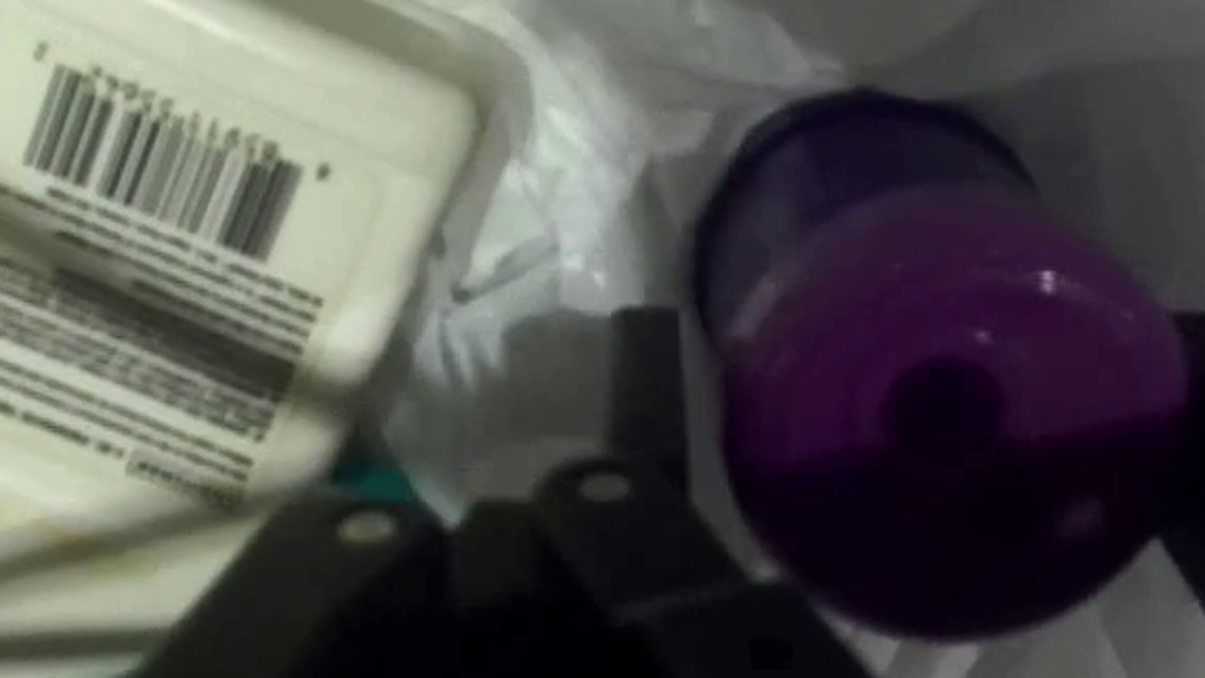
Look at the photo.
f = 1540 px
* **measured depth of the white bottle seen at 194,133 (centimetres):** 15.6
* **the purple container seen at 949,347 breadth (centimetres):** 4.0
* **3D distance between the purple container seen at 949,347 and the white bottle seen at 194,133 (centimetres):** 7.8
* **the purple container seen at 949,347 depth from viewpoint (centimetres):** 14.1
